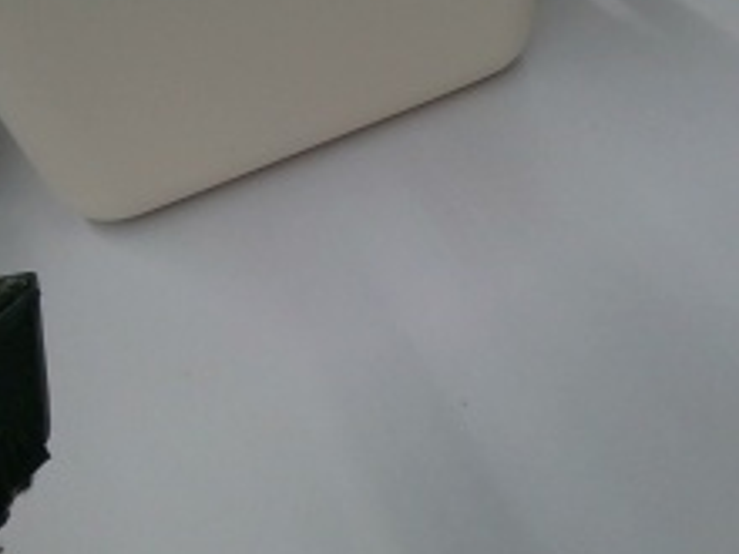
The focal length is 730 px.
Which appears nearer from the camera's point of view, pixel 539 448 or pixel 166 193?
pixel 539 448

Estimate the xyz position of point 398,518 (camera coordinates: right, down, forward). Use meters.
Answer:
(0.009, 0.076, 0.233)

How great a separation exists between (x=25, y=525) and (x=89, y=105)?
151 mm

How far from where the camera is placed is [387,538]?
0.229m

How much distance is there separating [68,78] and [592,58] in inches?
9.54

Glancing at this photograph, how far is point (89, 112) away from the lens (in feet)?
0.883

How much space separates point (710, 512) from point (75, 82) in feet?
0.831

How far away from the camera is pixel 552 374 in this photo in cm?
25.7

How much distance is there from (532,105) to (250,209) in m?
0.140

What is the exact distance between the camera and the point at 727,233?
0.285 m

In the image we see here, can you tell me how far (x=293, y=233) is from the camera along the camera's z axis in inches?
12.23

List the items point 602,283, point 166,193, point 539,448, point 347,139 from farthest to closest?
point 347,139
point 166,193
point 602,283
point 539,448

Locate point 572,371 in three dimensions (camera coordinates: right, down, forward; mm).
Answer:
(69, 32, 257)

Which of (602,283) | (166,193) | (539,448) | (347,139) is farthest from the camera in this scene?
(347,139)

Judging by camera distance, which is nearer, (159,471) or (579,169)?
(159,471)

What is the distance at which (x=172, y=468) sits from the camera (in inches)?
9.91

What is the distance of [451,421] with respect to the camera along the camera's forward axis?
250 mm

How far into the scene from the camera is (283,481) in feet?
0.802

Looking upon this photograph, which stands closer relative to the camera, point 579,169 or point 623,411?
point 623,411

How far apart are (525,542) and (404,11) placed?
0.681ft

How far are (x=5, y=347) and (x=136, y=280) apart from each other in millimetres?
235

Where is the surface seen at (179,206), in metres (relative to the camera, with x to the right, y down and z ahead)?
(-0.087, -0.032, 0.328)

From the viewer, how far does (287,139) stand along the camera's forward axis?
1.054ft
